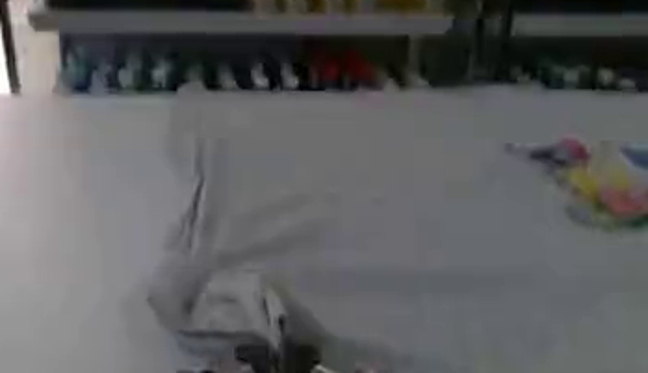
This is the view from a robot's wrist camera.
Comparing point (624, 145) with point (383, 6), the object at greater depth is point (383, 6).
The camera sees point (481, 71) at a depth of 1.32 m.
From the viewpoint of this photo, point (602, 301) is 0.33 m away.
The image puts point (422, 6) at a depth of 1.35 m.
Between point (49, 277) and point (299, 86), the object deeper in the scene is point (299, 86).
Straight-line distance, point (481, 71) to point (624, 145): 0.82 m.
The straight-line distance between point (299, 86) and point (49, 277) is 1.13 m.
